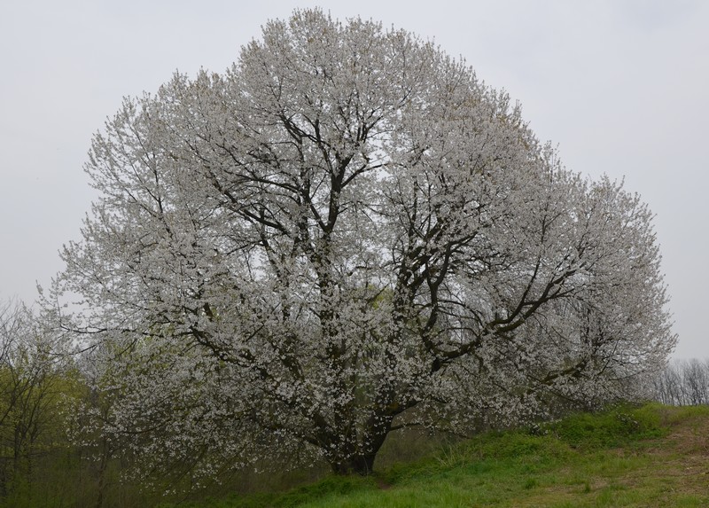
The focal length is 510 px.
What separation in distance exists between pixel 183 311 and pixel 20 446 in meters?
12.5

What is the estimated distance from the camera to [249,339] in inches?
452

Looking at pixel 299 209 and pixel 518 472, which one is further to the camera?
pixel 299 209

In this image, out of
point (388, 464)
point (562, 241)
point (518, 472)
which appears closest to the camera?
point (518, 472)

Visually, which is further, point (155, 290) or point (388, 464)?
point (388, 464)

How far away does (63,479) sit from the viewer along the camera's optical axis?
17156 millimetres

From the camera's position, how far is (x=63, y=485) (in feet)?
55.3

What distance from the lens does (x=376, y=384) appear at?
40.2 ft

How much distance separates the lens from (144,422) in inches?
497

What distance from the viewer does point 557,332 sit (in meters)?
13.4

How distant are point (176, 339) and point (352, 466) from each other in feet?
17.9

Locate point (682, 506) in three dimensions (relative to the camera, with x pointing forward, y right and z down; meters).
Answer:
(6.08, 3.95, 3.04)

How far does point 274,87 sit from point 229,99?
139 centimetres

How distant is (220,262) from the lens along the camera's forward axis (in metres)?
11.7

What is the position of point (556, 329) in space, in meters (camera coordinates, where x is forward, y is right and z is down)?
(13.55, 5.41, 2.02)

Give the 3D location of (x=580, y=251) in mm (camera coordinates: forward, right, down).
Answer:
(11617, 5185, -61)

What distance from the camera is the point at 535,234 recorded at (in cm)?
1189

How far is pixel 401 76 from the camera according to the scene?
44.4 ft

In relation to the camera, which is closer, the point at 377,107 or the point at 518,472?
the point at 518,472

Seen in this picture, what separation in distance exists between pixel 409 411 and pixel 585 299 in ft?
21.0

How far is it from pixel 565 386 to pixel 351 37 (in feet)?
34.9

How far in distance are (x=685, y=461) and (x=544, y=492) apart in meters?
3.46

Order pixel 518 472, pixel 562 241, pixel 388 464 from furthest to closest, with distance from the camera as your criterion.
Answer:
pixel 388 464, pixel 562 241, pixel 518 472
